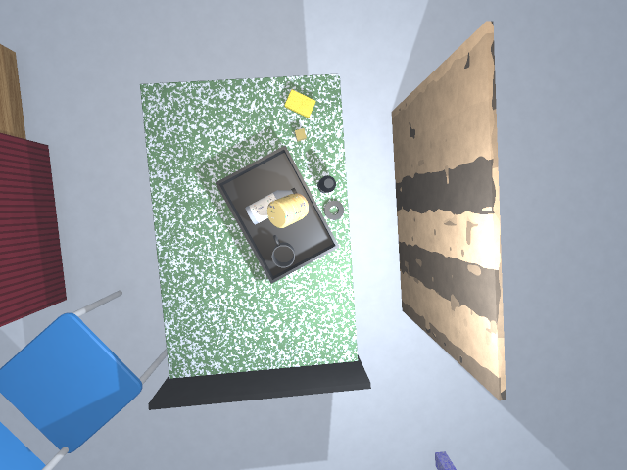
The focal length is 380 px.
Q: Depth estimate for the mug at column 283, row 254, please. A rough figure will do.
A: 4 feet
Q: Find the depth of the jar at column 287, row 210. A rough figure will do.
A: 4 feet
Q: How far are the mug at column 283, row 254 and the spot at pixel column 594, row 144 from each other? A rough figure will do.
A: 6 feet
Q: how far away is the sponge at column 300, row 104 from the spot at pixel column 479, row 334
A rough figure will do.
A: 3 feet
